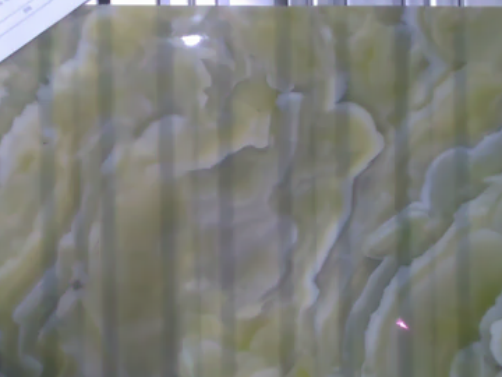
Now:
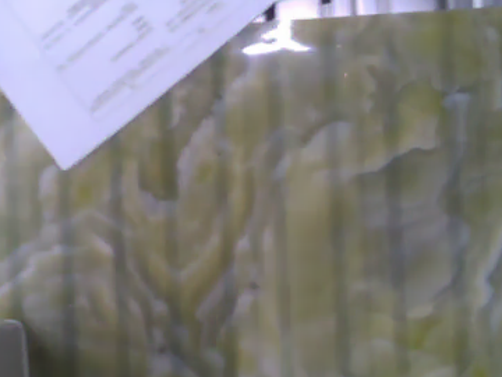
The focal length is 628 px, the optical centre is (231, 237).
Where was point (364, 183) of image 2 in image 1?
[197, 180]
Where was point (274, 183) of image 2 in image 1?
[102, 177]
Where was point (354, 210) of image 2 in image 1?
[186, 207]
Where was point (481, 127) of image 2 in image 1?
[313, 128]
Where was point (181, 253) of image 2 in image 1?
[0, 249]
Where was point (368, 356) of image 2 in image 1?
[196, 359]
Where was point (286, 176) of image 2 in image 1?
[115, 170]
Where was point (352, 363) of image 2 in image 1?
[179, 367]
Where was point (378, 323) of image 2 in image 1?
[207, 325]
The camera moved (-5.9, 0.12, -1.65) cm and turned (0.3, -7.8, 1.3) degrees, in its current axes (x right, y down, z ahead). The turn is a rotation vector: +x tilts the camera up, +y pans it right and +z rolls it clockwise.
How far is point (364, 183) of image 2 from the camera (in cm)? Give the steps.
In image 1: (197, 180)
Lens distortion: small
Without the rotation = (197, 180) rotated by (-0.3, 7.8, -1.3) degrees = (281, 183)
Parallax in x = 281 − 364 = -83 px
Pixels from centre = 281 − 231 = 50 px
Depth = (focal length × move right − pixels from centre × move ahead) / parallax = (628 × (-5.9) − 50 × (-1.65)) / (-83) = (-3705.2 − (-82.5)) / (-83) = -3622.7 / (-83) = 43.6 cm
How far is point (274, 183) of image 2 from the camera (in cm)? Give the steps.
In image 1: (102, 177)
Lens distortion: small
Without the rotation = (102, 177) rotated by (-0.3, 7.8, -1.3) degrees = (188, 183)
Parallax in x = 188 − 274 = -86 px
Pixels from centre = 188 − 231 = -43 px
Depth = (focal length × move right − pixels from centre × move ahead) / parallax = (628 × (-5.9) − (-43) × (-1.65)) / (-86) = (-3705.2 − 70.95) / (-86) = -3776.15 / (-86) = 43.9 cm
